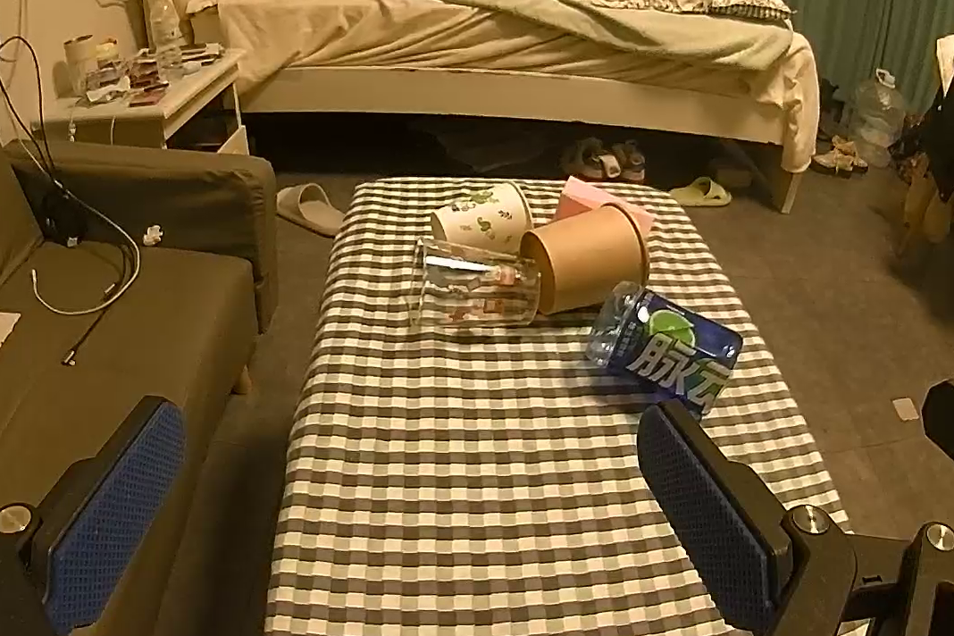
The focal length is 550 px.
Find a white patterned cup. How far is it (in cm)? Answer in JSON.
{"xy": [487, 217], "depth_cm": 49.6}
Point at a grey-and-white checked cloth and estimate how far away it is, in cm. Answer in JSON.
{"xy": [482, 592], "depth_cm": 26.9}
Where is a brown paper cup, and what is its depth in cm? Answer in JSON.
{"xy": [597, 249], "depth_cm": 43.3}
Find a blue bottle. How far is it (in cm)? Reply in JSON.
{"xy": [681, 354], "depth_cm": 35.0}
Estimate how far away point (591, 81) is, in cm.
145.5
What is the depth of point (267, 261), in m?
0.944
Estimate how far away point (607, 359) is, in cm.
38.4
